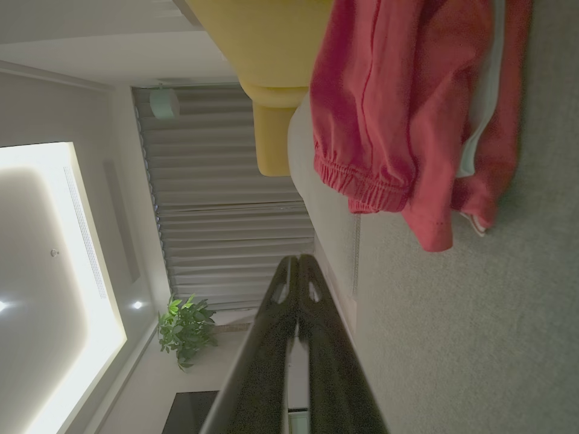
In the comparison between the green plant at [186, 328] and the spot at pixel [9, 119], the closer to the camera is the spot at pixel [9, 119].
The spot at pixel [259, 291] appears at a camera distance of 14 feet.
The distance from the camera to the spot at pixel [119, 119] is 12 feet.
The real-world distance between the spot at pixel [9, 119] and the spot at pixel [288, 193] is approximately 9 feet.
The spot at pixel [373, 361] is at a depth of 1 foot.
